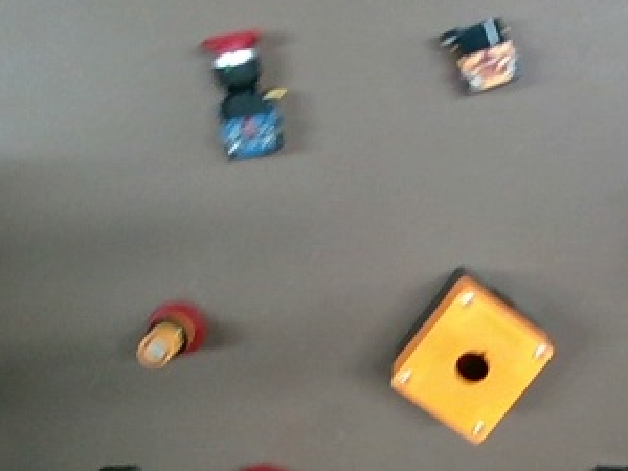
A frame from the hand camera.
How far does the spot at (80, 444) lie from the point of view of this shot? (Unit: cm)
~61 cm
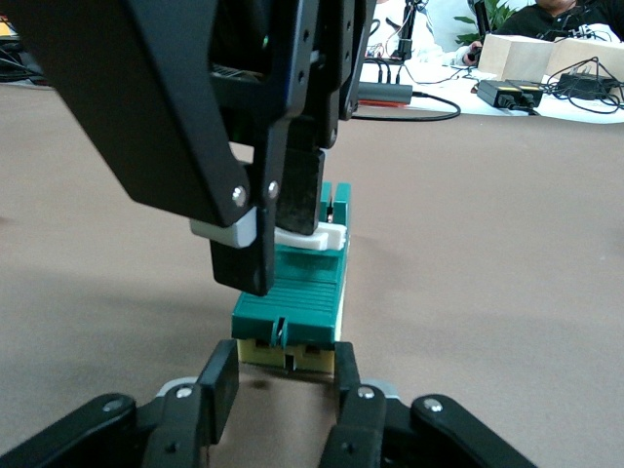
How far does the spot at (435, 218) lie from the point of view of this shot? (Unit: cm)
~29 cm
